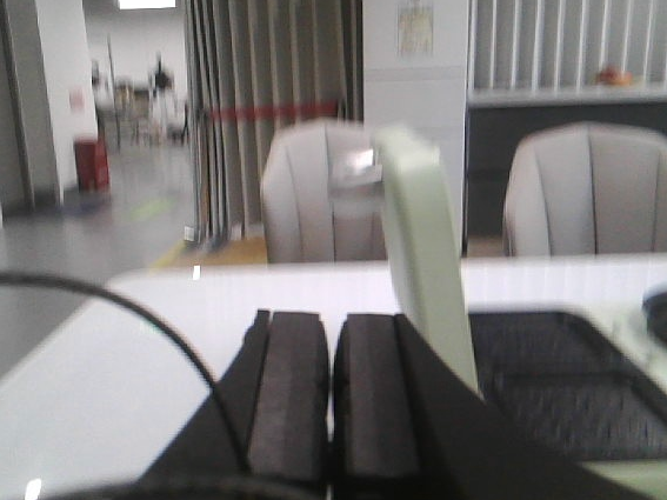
**I want to know how far the spot at (435, 419) is from the camera. Measure in cm.**
Estimated at 8 centimeters.

**please estimate depth for the spot at (601, 180)
Measure in cm.**
137 centimeters.

**Which is closer: the spot at (133, 346), the spot at (540, 247)?**
Should be the spot at (133, 346).

**the spot at (300, 193) further from lens than the spot at (402, 206)
Return a boolean.**
True

**How far from the camera would you say the spot at (312, 160) is? Measure in cm.**
Somewhere near 174 centimeters.

**Please determine how far apart the spot at (601, 180) and the spot at (540, 247) are. Measure in cm.**
Best guess: 23 centimeters.

**Give an estimate of the distance between the spot at (300, 193) and the spot at (402, 206). Measure in cm.**
They're about 142 centimeters apart.

